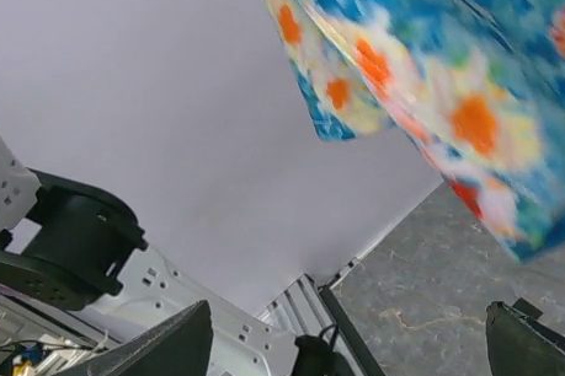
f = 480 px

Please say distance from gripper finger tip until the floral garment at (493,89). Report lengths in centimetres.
8.2 cm.
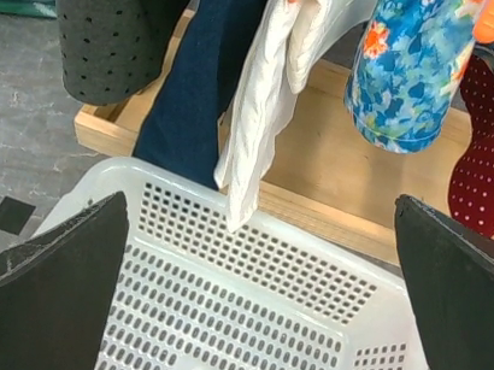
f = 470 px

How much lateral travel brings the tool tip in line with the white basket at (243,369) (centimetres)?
1.9 cm to the left.
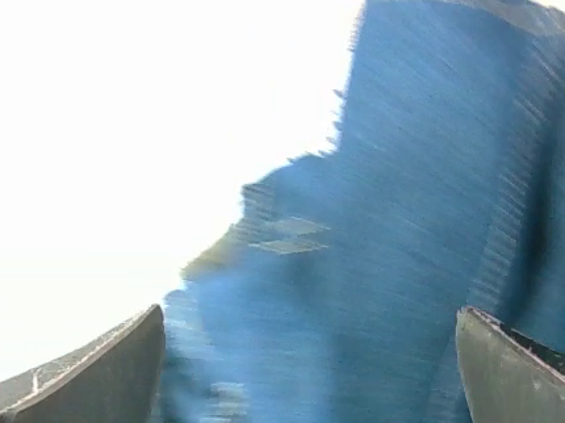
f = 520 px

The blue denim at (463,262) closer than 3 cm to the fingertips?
No.
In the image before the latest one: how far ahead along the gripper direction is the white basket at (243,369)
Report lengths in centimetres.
4.0 cm.
